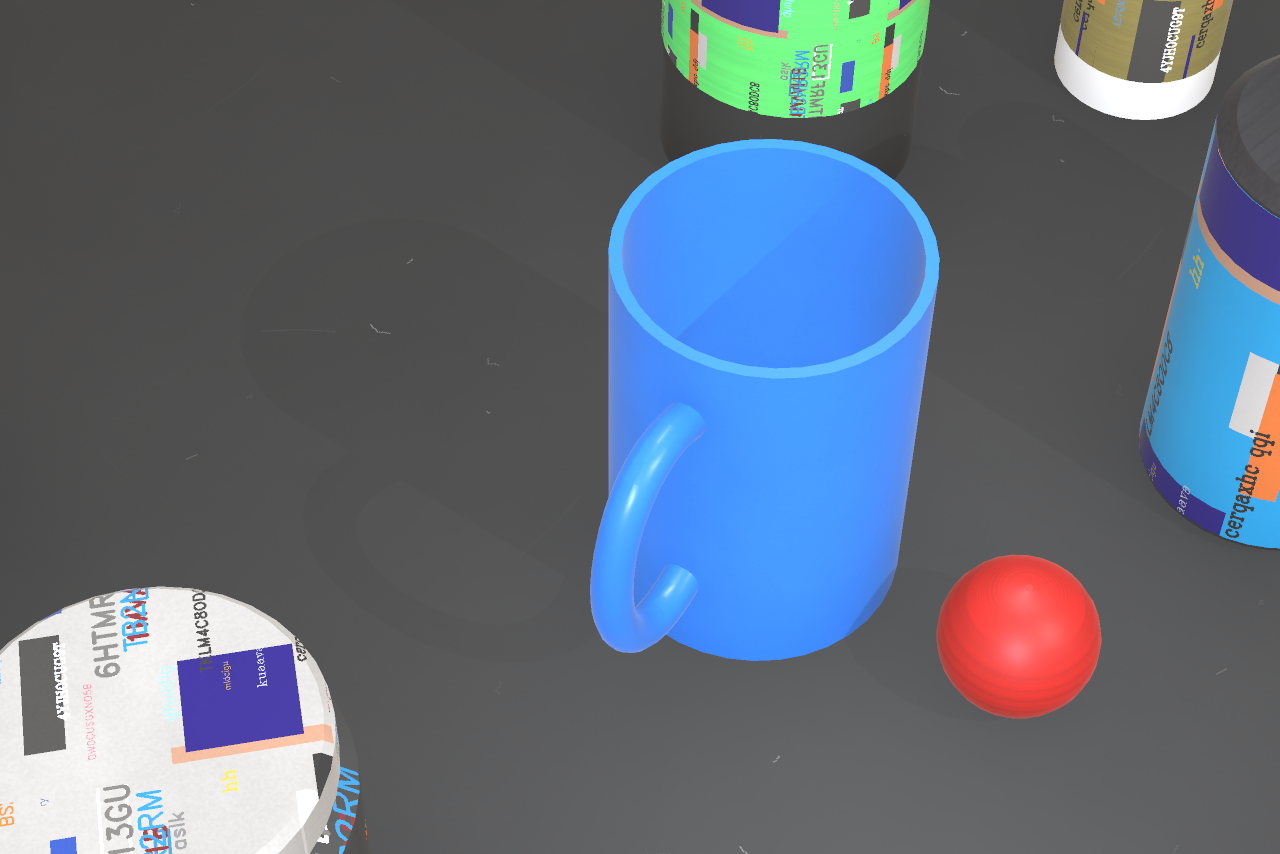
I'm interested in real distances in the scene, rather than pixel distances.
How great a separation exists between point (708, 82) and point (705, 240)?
102 millimetres

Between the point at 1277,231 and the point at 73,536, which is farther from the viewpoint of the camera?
the point at 73,536

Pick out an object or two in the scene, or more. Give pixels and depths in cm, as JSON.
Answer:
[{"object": "ball", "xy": [1018, 636], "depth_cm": 60.1}]

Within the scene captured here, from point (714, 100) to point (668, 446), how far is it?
0.180 metres

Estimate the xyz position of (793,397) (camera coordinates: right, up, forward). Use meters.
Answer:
(0.034, 0.007, 0.562)

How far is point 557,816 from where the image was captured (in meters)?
0.610

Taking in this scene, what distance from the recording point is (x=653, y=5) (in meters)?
0.800

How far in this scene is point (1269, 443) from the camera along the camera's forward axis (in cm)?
62.8

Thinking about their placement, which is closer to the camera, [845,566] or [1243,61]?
[845,566]

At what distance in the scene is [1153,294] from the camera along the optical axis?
0.722m

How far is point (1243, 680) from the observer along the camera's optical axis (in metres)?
0.637

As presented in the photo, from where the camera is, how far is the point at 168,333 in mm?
709

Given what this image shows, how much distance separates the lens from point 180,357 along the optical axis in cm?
70.3

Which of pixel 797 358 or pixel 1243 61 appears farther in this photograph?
pixel 1243 61

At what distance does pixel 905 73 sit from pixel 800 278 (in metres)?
0.108

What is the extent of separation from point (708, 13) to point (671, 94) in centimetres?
4.5

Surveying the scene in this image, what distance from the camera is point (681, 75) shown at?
72.1 centimetres

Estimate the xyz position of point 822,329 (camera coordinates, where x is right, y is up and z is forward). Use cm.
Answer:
(4.6, 2.5, 64.6)
